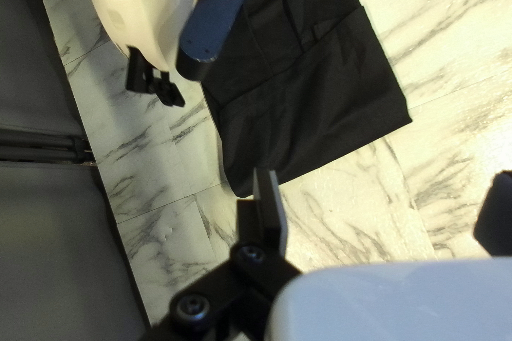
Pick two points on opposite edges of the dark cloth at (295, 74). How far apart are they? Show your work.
Real size ~ 25.9 cm
Edges: (211, 113), (376, 38)
Size in the image = sqrt((376 - 211)**2 + (113 - 38)**2) = 181 px
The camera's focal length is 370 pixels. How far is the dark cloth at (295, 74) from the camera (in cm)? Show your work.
Distance from the camera = focal length * real size / size in the image = 370 * 25.9 / 181 = 52.9 cm
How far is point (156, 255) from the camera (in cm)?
63.0
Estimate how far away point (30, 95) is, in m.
0.609
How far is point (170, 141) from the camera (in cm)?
61.8
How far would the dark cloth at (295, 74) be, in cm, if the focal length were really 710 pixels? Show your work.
Distance from the camera = focal length * real size / size in the image = 710 * 25.9 / 181 = 101.6 cm
